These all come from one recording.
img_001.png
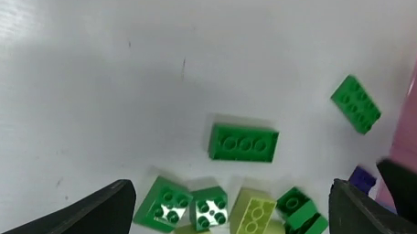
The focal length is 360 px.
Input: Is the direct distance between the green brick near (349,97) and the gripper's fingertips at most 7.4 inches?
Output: No
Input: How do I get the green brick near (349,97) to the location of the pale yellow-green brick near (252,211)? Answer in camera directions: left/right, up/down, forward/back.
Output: Left by 3.9 inches, down by 4.4 inches, back by 0.8 inches
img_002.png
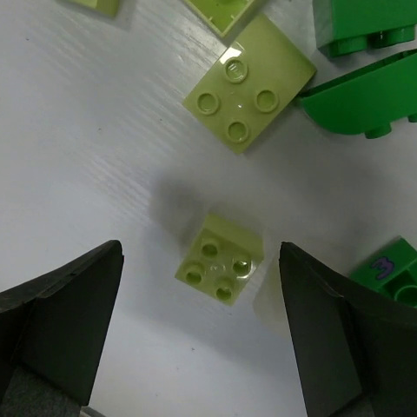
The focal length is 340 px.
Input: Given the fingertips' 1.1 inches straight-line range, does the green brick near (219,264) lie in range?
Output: Yes
